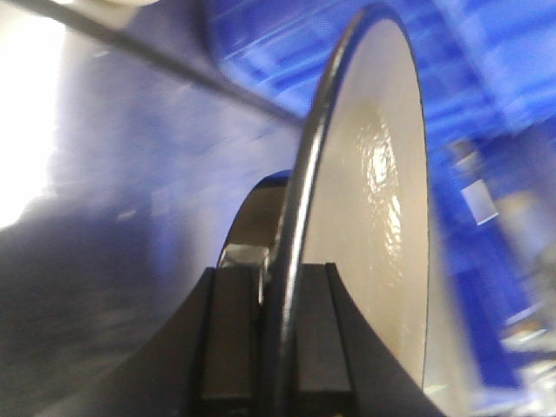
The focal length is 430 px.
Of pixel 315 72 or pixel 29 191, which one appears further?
pixel 315 72

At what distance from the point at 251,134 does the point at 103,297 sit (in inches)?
7.76

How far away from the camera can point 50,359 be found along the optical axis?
0.641 feet

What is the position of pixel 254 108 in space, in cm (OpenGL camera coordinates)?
(-2.2, 9.0, -38.1)

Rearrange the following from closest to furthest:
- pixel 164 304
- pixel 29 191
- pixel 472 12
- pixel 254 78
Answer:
pixel 29 191 → pixel 164 304 → pixel 472 12 → pixel 254 78

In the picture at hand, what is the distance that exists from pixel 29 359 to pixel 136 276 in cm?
6.5

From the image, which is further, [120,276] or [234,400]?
[120,276]

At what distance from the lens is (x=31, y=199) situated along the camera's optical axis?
0.676 feet

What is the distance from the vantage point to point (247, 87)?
36.9 centimetres

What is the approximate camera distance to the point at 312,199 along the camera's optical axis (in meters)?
0.093

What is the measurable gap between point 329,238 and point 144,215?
128 mm

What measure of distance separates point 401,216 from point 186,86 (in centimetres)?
18.3

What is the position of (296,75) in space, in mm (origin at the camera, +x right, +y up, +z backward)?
(16, 113, -361)

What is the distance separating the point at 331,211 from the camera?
0.170m

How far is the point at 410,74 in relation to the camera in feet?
0.622

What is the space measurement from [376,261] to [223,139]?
0.169 m

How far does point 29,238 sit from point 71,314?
4.1cm

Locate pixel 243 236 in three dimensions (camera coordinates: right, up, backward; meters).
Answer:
(-0.009, -0.007, -0.108)

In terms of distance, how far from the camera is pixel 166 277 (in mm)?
257

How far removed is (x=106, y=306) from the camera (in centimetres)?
22.2

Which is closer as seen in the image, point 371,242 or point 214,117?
point 371,242

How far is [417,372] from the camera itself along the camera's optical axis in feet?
0.796

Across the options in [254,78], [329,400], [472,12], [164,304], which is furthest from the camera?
[254,78]
